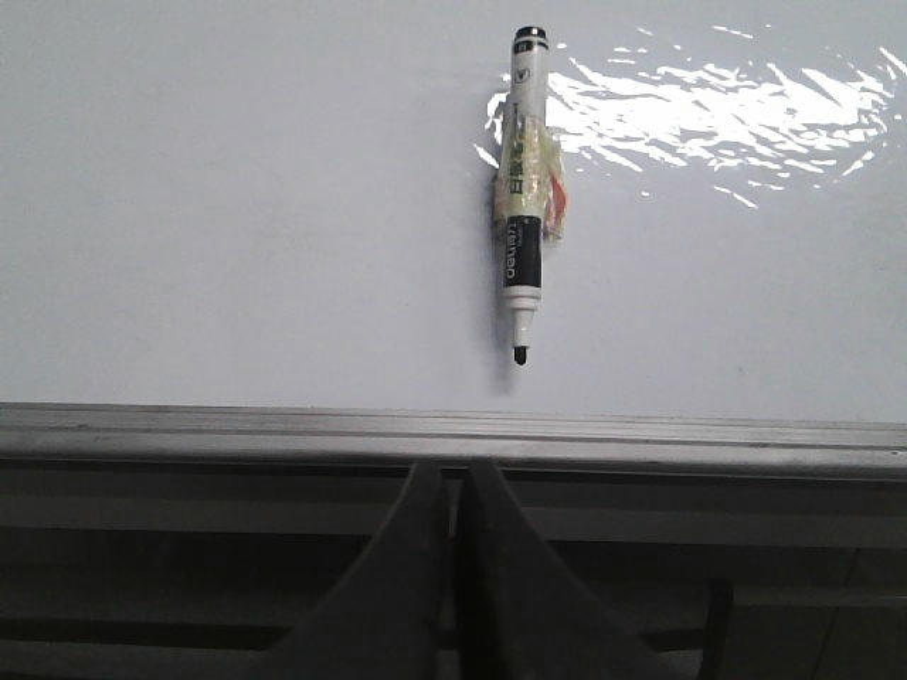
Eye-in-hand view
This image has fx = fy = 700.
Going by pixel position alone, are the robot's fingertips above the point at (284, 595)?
Yes.
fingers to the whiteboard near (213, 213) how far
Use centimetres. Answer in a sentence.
That's about 21.9 centimeters.
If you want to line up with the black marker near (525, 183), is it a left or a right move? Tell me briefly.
Right.
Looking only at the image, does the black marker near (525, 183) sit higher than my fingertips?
Yes.
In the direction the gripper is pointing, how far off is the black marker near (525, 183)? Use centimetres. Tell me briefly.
Estimated 17.8 centimeters.
